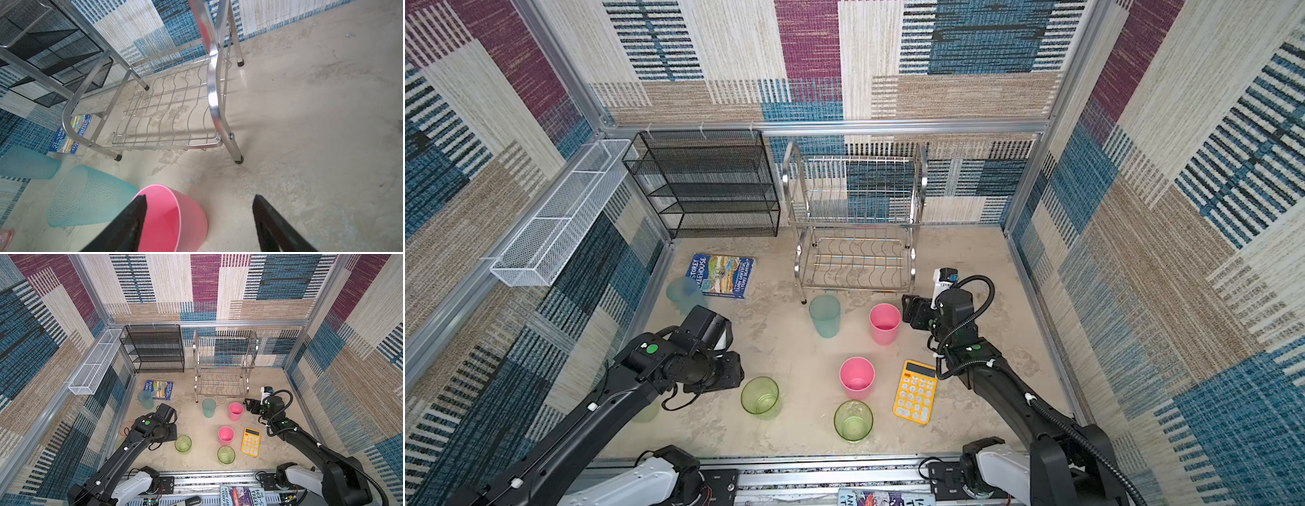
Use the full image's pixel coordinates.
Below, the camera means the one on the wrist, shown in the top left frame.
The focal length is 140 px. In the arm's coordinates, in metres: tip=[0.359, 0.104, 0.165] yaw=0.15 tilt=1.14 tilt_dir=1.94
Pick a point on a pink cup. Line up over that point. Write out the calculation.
Pink cup: at (165, 225)
Going straight down, the gripper lands at: (240, 220)
Gap right in the picture ≈ -0.113 m
Gap up in the picture ≈ -0.003 m
Picture right, in the arm's axes = (cos(yaw), sin(yaw)) = (cos(0.15), sin(0.15)) = (0.989, 0.149)
Picture up, in the arm's axes = (-sin(yaw), cos(yaw)) = (-0.149, 0.989)
Move = gap right · picture right + gap up · picture up = -0.113 · (0.989, 0.149) + (-0.003) · (-0.149, 0.989) = (-0.111, -0.020) m
Goal = tip + move = (0.359, 0.104) + (-0.111, -0.020) = (0.248, 0.084) m
Distance to move = √((-0.111)² + (-0.020)²) = 0.113 m
Lined up before moving (within 0.02 m)? 0.113 ≥ 0.02, so no
